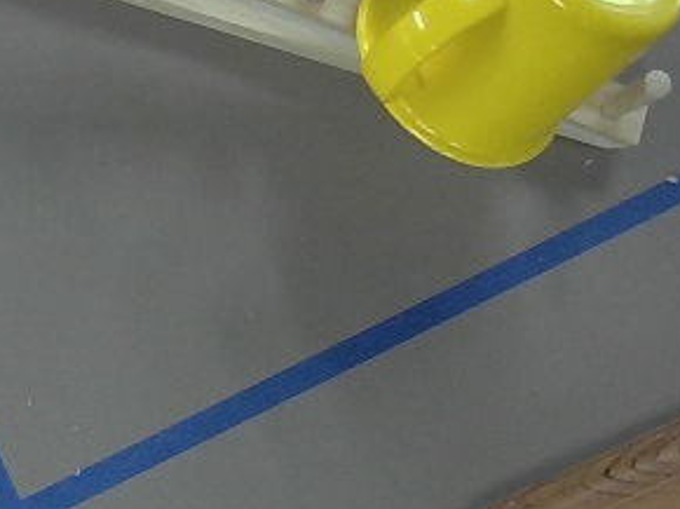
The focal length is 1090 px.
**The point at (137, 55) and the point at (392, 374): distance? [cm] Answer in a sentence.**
The straight-line distance between the point at (137, 55) and the point at (392, 374) is 14.5 cm.

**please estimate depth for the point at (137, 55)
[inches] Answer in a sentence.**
From the viewpoint of this photo, the point at (137, 55) is 15.0 in away.

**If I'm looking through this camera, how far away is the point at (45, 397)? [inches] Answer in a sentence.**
The z-distance from the camera to the point at (45, 397) is 14.5 in.

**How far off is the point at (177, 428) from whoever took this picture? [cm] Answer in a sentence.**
In this image, the depth of the point at (177, 428) is roughly 37.5 cm.

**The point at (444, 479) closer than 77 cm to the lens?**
yes

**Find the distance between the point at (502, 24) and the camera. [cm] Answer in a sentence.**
Seen from the camera, the point at (502, 24) lies at a depth of 29.4 cm.

